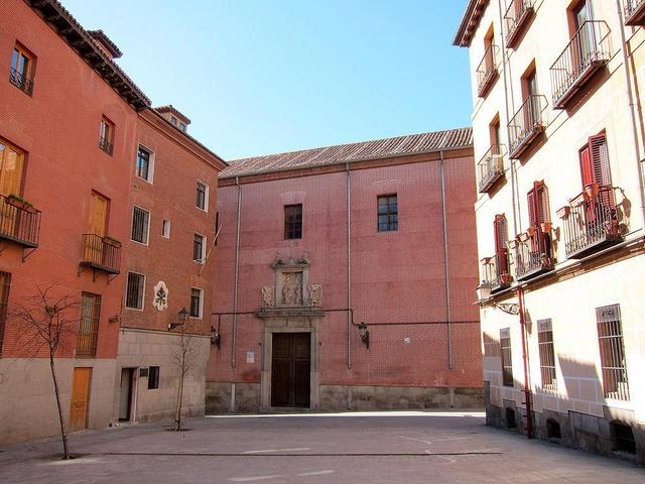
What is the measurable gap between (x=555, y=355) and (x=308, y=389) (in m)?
14.8

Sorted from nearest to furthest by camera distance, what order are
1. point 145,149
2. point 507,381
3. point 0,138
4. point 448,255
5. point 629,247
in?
1. point 629,247
2. point 0,138
3. point 507,381
4. point 145,149
5. point 448,255

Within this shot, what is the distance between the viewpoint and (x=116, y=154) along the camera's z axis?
18000mm

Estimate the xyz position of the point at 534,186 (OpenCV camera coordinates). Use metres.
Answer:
(4.99, -1.32, 13.05)

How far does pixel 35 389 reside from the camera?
13688 millimetres

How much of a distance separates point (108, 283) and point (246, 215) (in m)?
11.7

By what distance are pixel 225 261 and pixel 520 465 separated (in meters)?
20.5

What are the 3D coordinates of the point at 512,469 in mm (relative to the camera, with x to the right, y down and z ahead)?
(3132, 3747, 9148)

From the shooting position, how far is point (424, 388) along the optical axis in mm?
23250

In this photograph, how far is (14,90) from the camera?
1330 cm

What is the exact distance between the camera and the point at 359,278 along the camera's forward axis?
25.3 metres

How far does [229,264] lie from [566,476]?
2128cm

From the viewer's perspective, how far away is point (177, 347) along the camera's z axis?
68.4 ft

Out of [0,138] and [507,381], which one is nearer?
[0,138]

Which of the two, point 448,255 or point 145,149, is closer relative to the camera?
point 145,149

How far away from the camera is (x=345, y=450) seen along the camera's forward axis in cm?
1153

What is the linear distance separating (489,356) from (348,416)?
676 cm

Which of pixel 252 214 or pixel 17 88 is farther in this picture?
pixel 252 214

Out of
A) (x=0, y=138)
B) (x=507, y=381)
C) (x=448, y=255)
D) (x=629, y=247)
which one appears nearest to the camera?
(x=629, y=247)

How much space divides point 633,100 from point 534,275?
4.78 meters

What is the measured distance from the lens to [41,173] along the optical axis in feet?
46.6

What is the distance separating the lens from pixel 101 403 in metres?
16.6

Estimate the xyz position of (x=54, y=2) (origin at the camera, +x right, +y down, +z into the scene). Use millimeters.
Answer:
(-6838, -6117, 14180)
